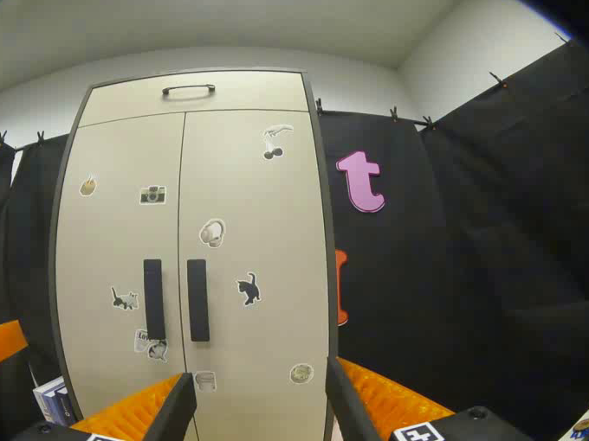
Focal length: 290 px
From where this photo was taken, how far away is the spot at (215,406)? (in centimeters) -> 39cm
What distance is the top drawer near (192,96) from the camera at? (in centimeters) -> 53cm
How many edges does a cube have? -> 12 edges
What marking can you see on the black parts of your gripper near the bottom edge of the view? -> There are black-and-white square markers that look like printed fiducial tags.
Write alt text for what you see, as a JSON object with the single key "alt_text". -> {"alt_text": "A tall cream cabinet with stickers on its doors, standing in front of black sheets clipped up along the walls, with orange gripper fingers at the bottom of the view."}
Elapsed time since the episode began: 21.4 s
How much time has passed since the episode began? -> 21.4 seconds
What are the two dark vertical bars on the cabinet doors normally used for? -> They are handles, used for pulling the cabinet doors open and closed.
